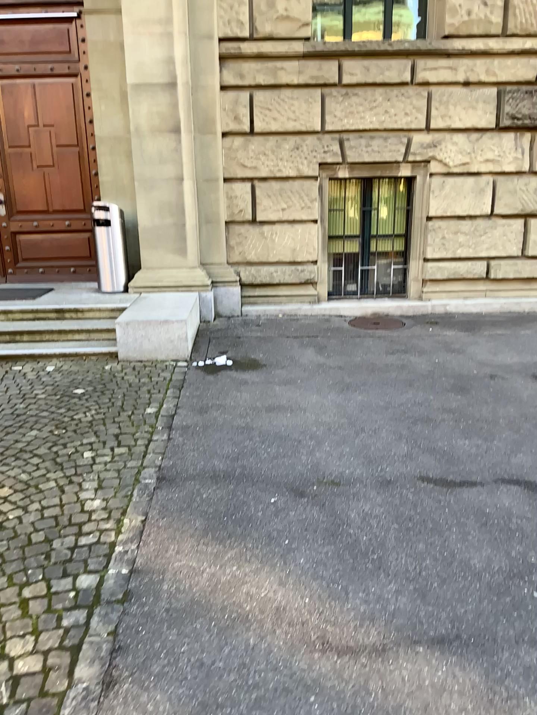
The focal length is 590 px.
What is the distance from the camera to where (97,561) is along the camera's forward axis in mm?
2666

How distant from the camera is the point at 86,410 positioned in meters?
4.32

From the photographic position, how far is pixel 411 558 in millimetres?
2666

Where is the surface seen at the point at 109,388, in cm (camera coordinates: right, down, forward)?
(-126, 31, 472)

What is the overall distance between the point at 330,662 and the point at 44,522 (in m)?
1.62

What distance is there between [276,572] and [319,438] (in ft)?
4.58

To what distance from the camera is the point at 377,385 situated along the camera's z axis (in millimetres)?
4730

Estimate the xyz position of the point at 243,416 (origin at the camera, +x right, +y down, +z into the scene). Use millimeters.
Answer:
(-172, 476, 4227)

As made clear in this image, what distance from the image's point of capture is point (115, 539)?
9.28 ft

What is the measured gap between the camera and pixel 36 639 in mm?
2209

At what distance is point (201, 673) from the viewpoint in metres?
2.02

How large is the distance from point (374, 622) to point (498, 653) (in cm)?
44

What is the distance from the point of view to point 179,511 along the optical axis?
3.06 meters

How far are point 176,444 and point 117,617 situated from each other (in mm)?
1549

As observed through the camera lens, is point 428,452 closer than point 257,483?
No

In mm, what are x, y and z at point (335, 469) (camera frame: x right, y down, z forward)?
(402, 705, 3482)

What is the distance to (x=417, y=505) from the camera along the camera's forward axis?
309cm

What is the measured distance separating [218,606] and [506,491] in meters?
1.73

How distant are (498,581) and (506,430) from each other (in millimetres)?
1644
